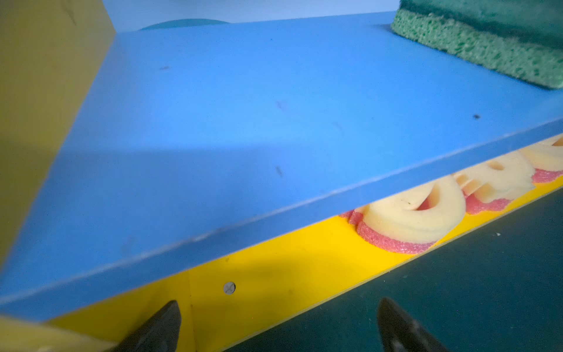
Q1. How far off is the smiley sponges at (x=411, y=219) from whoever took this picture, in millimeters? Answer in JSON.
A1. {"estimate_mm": 161}

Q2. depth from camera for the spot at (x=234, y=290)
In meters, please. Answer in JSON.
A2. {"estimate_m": 0.163}

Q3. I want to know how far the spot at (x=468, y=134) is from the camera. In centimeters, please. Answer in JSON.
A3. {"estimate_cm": 7.7}

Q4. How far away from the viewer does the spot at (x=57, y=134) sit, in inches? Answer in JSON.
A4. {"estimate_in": 2.6}

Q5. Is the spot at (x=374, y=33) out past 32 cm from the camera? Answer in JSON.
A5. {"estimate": false}

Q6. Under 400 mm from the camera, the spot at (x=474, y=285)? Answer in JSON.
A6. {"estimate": true}

